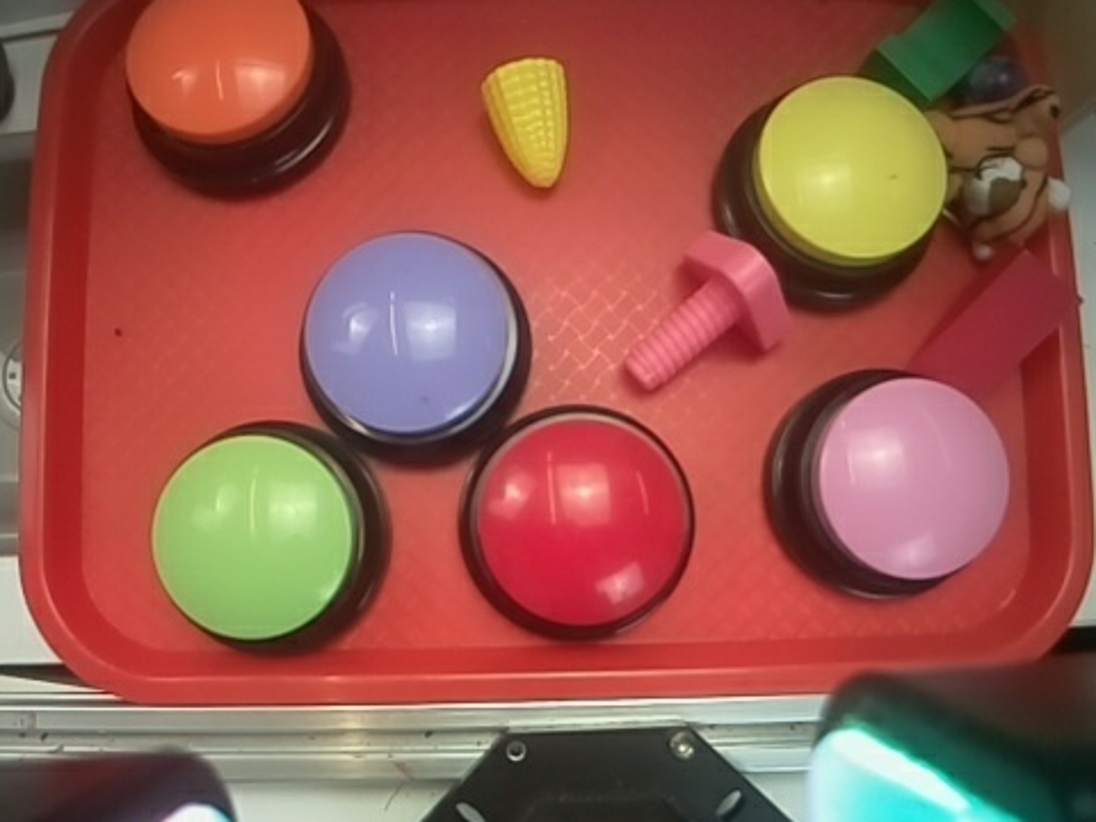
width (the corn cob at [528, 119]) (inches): 1.1
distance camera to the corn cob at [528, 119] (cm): 27.6
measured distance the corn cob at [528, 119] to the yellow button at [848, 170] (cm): 11.8
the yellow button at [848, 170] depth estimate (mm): 263
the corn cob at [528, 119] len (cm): 4.1
